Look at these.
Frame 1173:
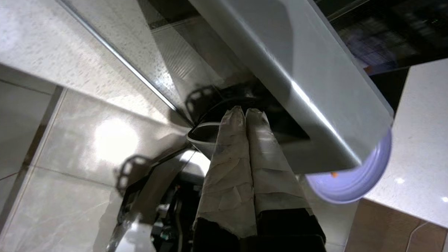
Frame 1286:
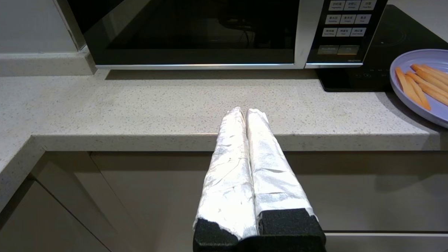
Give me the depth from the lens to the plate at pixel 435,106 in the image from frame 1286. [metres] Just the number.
0.378
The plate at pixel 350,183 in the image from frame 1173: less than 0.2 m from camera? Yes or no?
no
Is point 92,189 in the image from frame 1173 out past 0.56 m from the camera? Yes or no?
yes
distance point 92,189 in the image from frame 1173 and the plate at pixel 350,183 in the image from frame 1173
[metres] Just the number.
1.057
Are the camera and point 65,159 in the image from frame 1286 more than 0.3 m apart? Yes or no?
yes
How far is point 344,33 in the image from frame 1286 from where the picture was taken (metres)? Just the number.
0.395
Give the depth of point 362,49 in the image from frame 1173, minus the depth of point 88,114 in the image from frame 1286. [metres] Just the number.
-0.163
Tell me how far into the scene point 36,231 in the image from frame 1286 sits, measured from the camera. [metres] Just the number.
0.404
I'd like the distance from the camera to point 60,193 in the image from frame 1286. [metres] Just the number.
0.459
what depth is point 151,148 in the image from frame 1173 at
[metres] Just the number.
1.158
